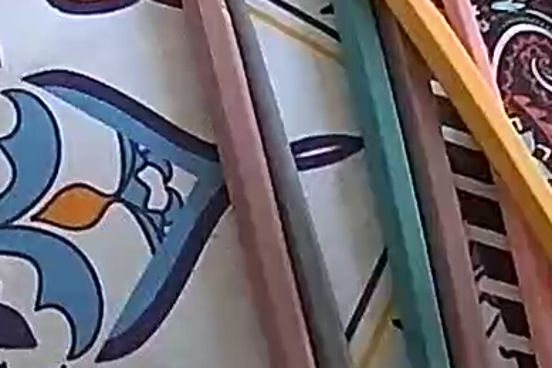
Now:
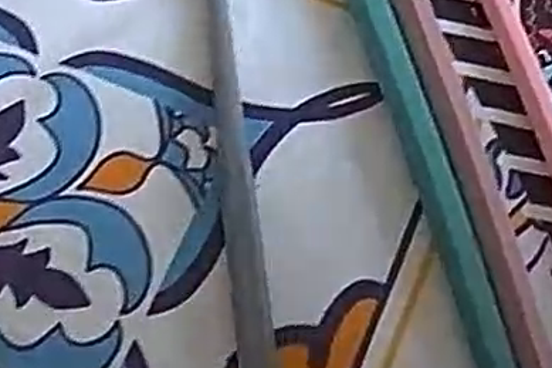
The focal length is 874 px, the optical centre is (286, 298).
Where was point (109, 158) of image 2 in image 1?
[67, 189]
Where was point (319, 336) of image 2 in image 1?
out of view
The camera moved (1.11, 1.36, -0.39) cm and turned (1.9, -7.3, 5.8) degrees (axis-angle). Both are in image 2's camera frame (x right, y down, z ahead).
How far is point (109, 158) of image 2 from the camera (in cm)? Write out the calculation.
Same point in image 1: (67, 189)
Lens distortion: too large to triangulate
Depth ≈ 14.4 cm
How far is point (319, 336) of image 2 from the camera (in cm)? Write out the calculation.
Same point in image 1: out of view, so can't triangulate
Depth ≈ 13.9 cm
